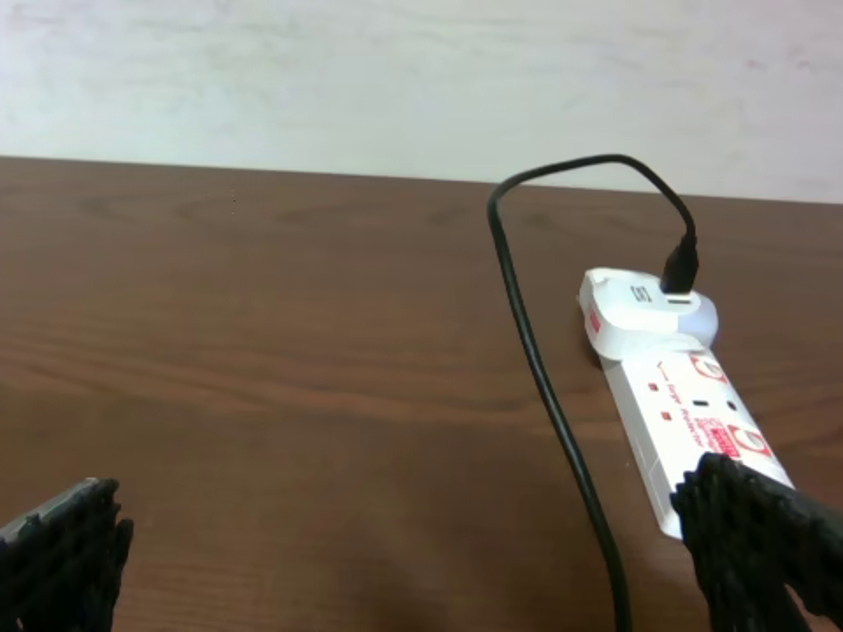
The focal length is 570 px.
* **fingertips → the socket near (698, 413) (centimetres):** 27
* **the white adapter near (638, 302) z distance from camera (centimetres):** 33
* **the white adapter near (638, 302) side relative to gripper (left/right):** right
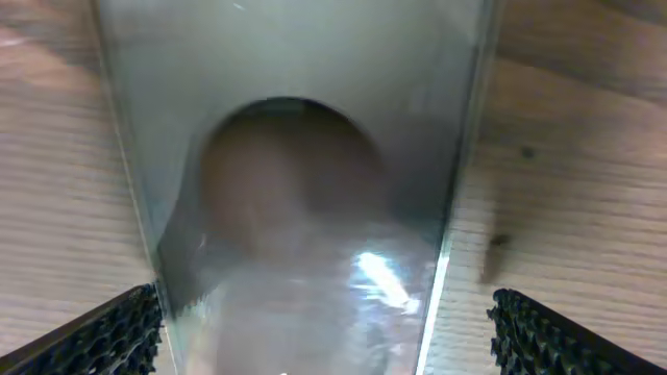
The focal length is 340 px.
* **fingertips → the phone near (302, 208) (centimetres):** 3
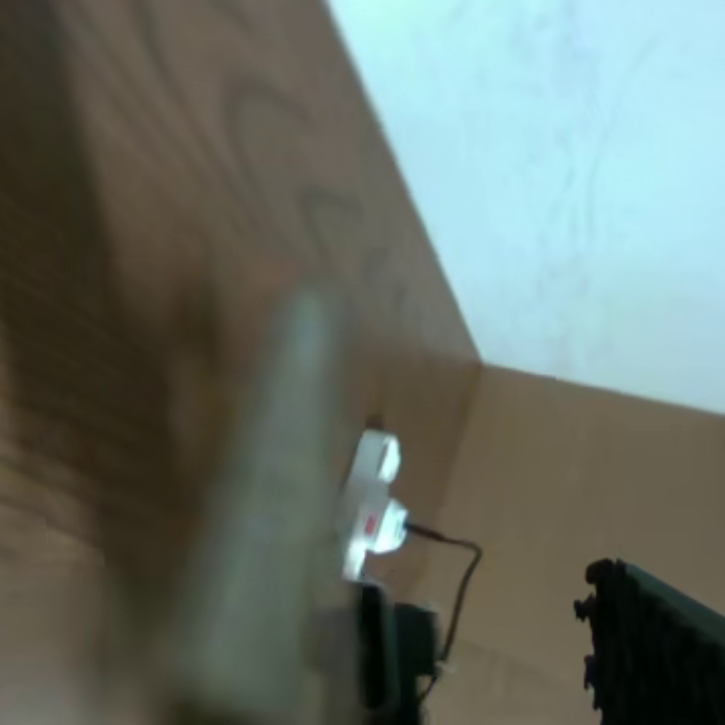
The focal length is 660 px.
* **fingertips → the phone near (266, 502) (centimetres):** 41
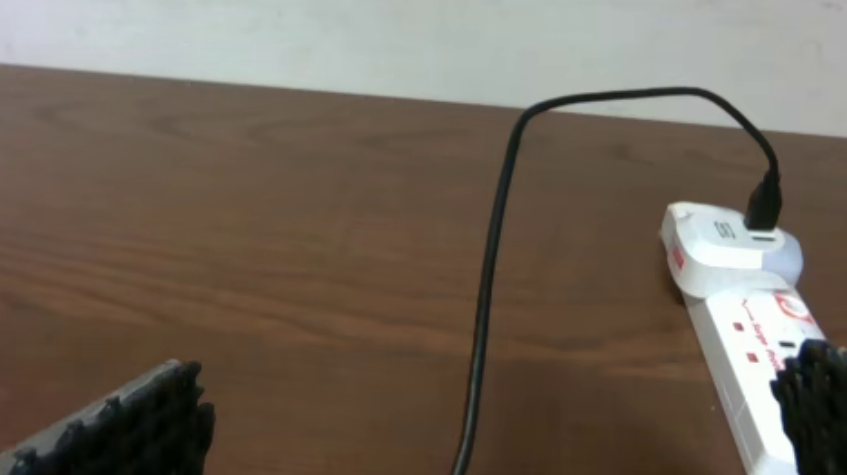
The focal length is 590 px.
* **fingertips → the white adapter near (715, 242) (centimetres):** 27
